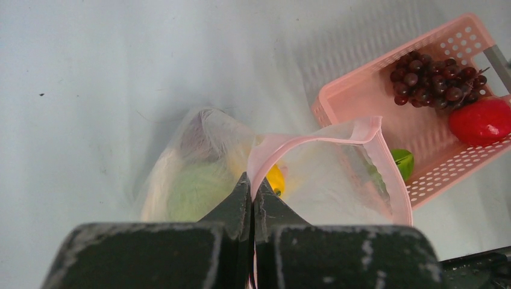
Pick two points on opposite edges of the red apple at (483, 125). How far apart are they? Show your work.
Real size ≈ 6.6 cm
Endpoints: (474, 103), (491, 143)
Apparent size = sqrt((491 - 474)^2 + (143 - 103)^2) = 43 px
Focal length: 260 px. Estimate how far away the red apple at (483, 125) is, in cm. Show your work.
Distance = focal length * real size / apparent size = 260 * 6.6 / 43 = 39.9 cm
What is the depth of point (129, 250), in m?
0.032
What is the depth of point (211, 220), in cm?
8.1
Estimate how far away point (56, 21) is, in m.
0.417
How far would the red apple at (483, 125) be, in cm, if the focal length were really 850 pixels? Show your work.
Distance = focal length * real size / apparent size = 850 * 6.6 / 43 = 130.5 cm
